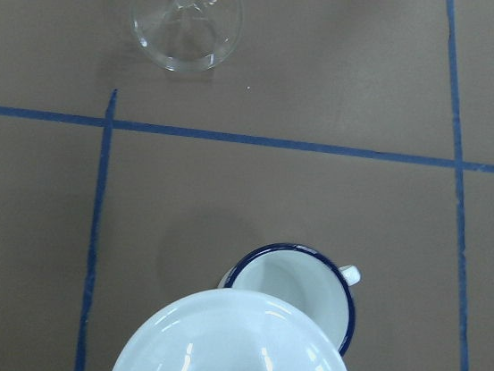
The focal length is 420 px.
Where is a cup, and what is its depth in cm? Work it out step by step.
Position in the image: (290, 272)
Opposite edges: (246, 254), (353, 313)
Size in the image = sqrt((353 - 246)**2 + (313 - 254)**2) = 122 px
Physical size ~ 10.0 cm
Depth = focal length * physical size / size in the image = 420 * 10.0 / 122 = 34.4 cm
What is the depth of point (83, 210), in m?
0.425
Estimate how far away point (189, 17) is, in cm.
47.3
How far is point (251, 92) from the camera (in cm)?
46.4
